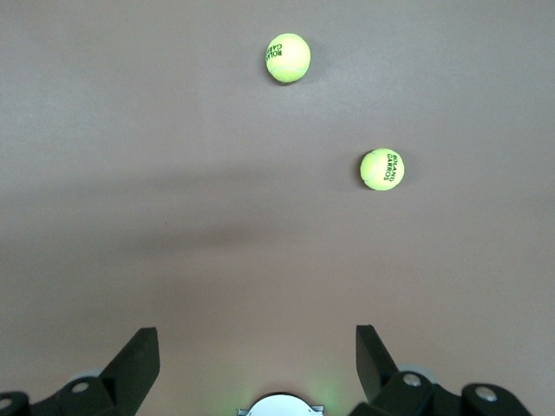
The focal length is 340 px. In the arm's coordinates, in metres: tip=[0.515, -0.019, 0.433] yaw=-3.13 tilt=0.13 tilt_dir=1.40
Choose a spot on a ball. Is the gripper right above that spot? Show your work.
Ball: at (288, 52)
Going straight down, the gripper lands at: (276, 182)
Error right in the image ≈ 0.021 m
Error up in the image ≈ 0.200 m
Image right, in the arm's axes = (cos(yaw), sin(yaw)) = (cos(-3.13), sin(-3.13)) = (-1.000, -0.012)
Image up, in the arm's axes = (-sin(yaw), cos(yaw)) = (0.012, -1.000)
Move = error right × image right + error up × image up = 0.021 × (-1.000, -0.012) + 0.200 × (0.012, -1.000) = (-0.019, -0.200) m
Goal = tip + move = (0.515, -0.019) + (-0.019, -0.200) = (0.496, -0.219) m
Distance to move = √((-0.019)² + (-0.200)²) = 0.201 m
Lined up (within 0.02 m)? 0.201 ≥ 0.02, so no
